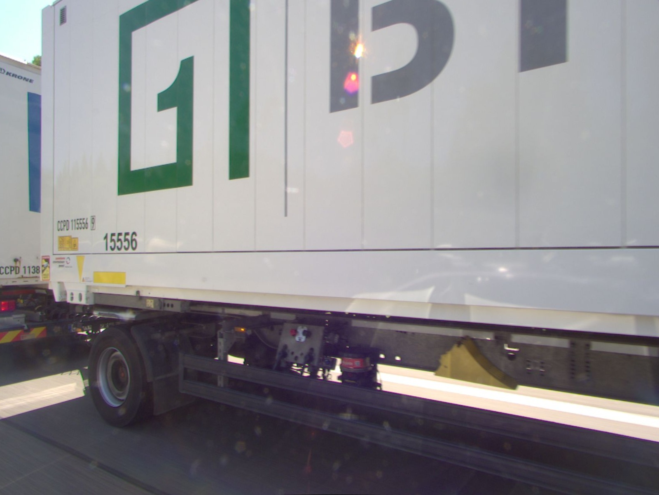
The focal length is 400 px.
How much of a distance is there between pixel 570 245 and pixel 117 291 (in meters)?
3.41

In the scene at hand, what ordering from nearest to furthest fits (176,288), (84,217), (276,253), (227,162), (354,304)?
(354,304)
(276,253)
(227,162)
(176,288)
(84,217)

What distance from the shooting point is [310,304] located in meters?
2.52

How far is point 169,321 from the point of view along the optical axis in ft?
10.6

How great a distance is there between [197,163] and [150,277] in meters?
0.99

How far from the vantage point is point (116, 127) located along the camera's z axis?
3.58m

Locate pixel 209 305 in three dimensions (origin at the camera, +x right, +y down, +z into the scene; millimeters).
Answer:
(-887, 416, 2998)

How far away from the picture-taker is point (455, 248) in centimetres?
204

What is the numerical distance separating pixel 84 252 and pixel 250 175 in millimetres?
2138

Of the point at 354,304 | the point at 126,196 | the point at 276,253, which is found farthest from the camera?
the point at 126,196

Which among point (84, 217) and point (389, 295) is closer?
point (389, 295)

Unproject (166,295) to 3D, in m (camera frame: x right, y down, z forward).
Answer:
(-1.31, 0.37, 3.26)

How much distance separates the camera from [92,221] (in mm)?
3725

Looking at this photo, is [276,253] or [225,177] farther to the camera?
[225,177]

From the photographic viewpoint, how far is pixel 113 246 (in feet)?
11.6

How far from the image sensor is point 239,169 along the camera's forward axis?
2765mm

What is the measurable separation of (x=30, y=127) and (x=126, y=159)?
251 cm

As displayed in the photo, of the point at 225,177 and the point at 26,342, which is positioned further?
the point at 26,342

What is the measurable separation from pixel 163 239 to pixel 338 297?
1627 mm

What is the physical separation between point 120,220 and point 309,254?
2.00 metres

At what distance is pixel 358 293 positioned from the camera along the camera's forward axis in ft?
7.54

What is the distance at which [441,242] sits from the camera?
6.81 ft

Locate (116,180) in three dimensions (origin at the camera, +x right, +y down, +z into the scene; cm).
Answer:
(-186, -56, 354)
